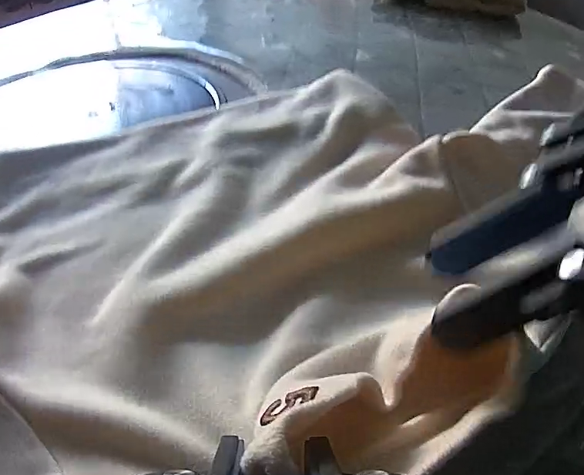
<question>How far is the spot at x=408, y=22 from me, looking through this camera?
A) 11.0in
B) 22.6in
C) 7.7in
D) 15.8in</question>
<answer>B</answer>
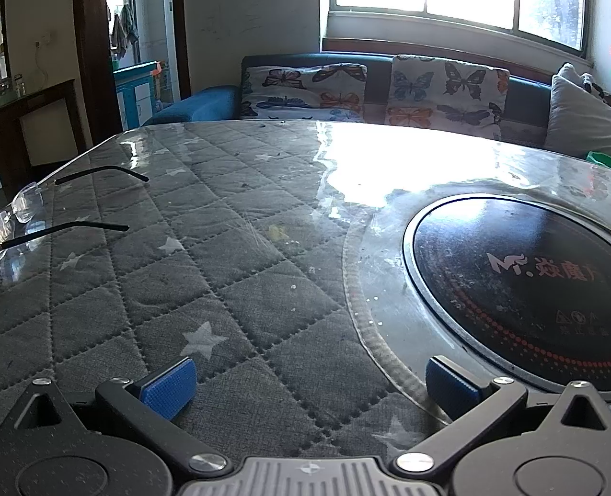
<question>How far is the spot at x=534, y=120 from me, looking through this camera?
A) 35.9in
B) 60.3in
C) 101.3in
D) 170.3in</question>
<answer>B</answer>
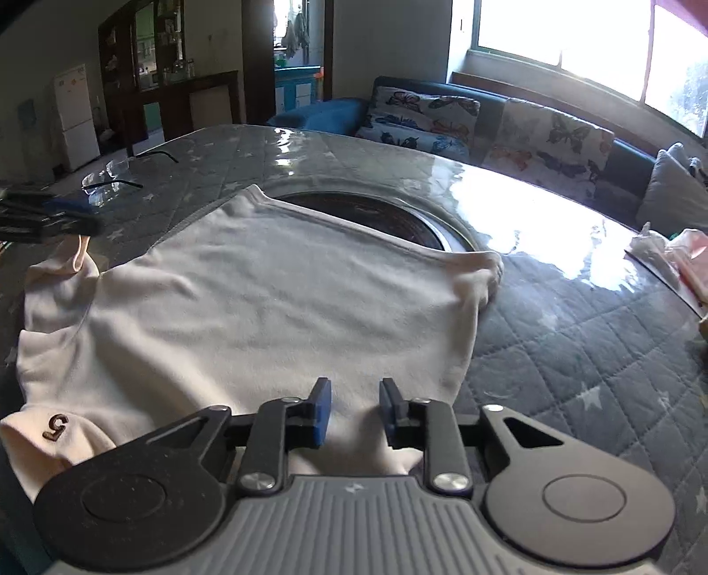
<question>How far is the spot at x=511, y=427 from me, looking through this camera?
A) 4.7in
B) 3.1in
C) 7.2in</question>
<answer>B</answer>
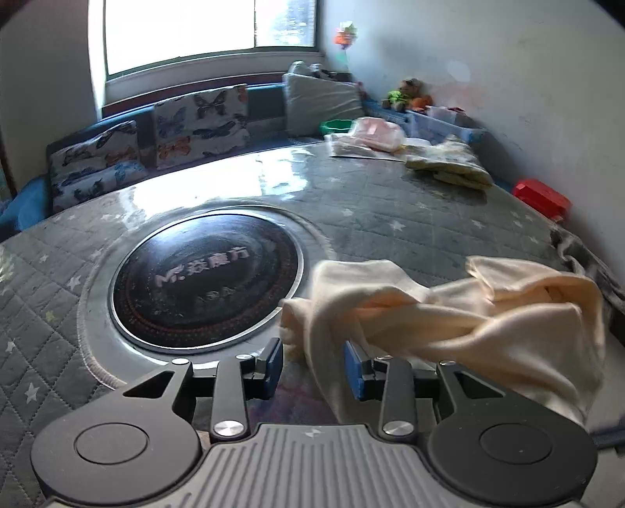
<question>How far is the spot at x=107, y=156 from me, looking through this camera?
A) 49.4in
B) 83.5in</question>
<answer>A</answer>
